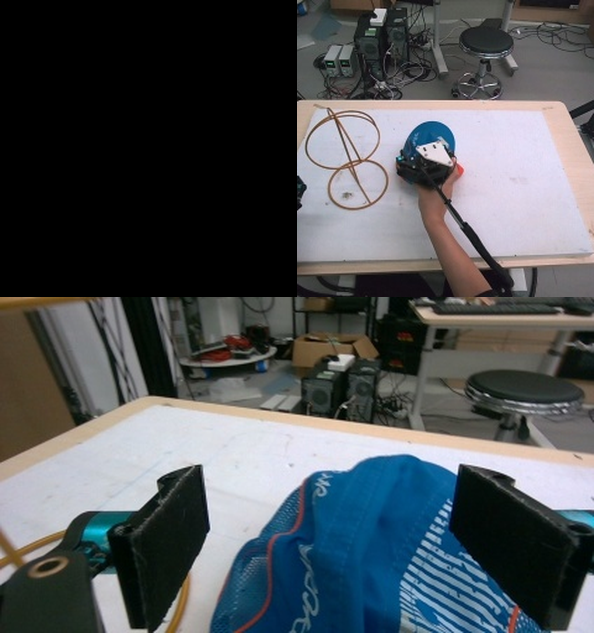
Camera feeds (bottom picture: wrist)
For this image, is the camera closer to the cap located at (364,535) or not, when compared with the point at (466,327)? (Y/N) Y
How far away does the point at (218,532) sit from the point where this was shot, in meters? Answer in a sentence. Looking through the camera, the point at (218,532) is about 0.250 m away.
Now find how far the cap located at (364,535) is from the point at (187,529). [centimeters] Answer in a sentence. The direct distance between the point at (187,529) and the cap located at (364,535) works out to 6.3 cm.
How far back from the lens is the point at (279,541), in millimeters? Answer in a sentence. The distance from the camera to the point at (279,541) is 136 mm.
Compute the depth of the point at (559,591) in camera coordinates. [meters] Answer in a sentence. The z-distance from the camera to the point at (559,591) is 0.062 m.
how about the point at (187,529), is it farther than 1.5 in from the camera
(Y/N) Y
